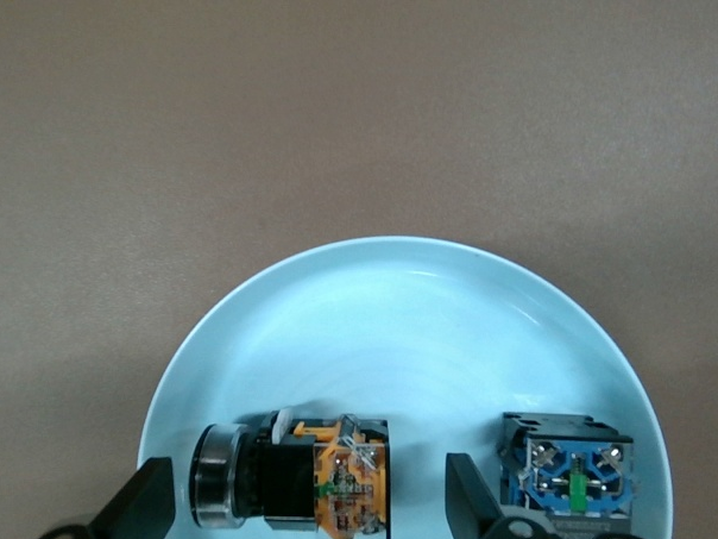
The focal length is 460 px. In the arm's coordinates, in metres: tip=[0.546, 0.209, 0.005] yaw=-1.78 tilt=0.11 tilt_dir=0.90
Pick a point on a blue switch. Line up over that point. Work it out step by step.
Blue switch: at (567, 463)
Where the gripper would land: (312, 465)
Offset right in the image ~ 0.083 m
Offset up in the image ~ 0.007 m
Image right, in the arm's axes = (cos(yaw), sin(yaw)) = (cos(-1.78), sin(-1.78)) = (-0.208, -0.978)
Image up, in the arm's axes = (-sin(yaw), cos(yaw)) = (0.978, -0.208)
Move = offset right * image right + offset up * image up = 0.083 * (-0.208, -0.978) + 0.007 * (0.978, -0.208) = (-0.010, -0.083) m
Goal = tip + move = (0.546, 0.209) + (-0.010, -0.083) = (0.536, 0.126) m
Length of the move = sqrt((-0.010)**2 + (-0.083)**2) = 0.084 m
Lined up to begin with (within 0.02 m)? 0.084 >= 0.02, so no
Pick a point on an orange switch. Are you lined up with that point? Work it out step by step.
Orange switch: at (295, 475)
Where the gripper would land: (312, 465)
Offset right in the image ~ -0.003 m
Offset up in the image ~ 0.003 m
Image right, in the arm's axes = (cos(yaw), sin(yaw)) = (cos(-1.78), sin(-1.78)) = (-0.208, -0.978)
Image up, in the arm's axes = (-sin(yaw), cos(yaw)) = (0.978, -0.208)
Move = offset right * image right + offset up * image up = -0.003 * (-0.208, -0.978) + 0.003 * (0.978, -0.208) = (0.004, 0.002) m
Goal = tip + move = (0.546, 0.209) + (0.004, 0.002) = (0.550, 0.211) m
Length of the move = sqrt(0.004**2 + 0.002**2) = 0.004 m
Lined up (within 0.02 m)? 0.004 < 0.02, so yes
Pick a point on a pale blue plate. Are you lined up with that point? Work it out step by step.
Pale blue plate: at (409, 320)
Where the gripper would land: (312, 465)
Offset right in the image ~ 0.035 m
Offset up in the image ~ 0.050 m
Image right, in the arm's axes = (cos(yaw), sin(yaw)) = (cos(-1.78), sin(-1.78)) = (-0.208, -0.978)
Image up, in the arm's axes = (-sin(yaw), cos(yaw)) = (0.978, -0.208)
Move = offset right * image right + offset up * image up = 0.035 * (-0.208, -0.978) + 0.050 * (0.978, -0.208) = (0.042, -0.045) m
Goal = tip + move = (0.546, 0.209) + (0.042, -0.045) = (0.588, 0.164) m
Length of the move = sqrt(0.042**2 + (-0.045)**2) = 0.062 m
Lined up (within 0.02 m)? 0.062 >= 0.02, so no
